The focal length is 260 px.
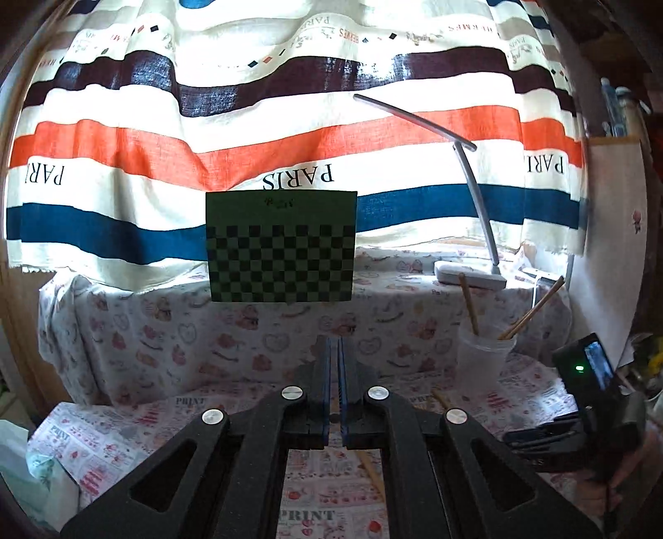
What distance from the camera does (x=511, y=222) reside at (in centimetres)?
33.7

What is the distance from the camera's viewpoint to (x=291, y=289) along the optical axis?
11.76 inches

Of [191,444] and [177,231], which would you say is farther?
[177,231]

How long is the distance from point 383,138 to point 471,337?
0.356m

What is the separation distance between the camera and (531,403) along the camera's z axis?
0.266 meters

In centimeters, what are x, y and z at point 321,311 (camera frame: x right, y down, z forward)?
(-1.1, 4.5, 33.4)

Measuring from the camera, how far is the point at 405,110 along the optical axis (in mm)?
369

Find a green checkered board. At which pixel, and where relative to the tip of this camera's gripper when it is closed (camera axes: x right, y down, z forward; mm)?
(281,246), offset (-54, -69, 151)

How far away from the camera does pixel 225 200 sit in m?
0.257

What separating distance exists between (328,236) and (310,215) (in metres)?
0.031

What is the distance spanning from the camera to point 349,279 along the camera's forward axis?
0.305 meters

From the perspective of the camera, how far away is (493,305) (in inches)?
14.65

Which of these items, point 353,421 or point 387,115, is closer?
point 353,421

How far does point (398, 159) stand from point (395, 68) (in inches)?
7.38

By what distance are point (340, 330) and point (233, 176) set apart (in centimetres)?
26.5

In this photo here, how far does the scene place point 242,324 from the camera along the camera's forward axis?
325mm

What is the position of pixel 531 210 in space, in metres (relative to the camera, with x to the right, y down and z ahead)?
(0.400, -0.133, 0.377)

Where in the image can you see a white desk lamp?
(470, 275)

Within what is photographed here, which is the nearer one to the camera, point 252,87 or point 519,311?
point 252,87
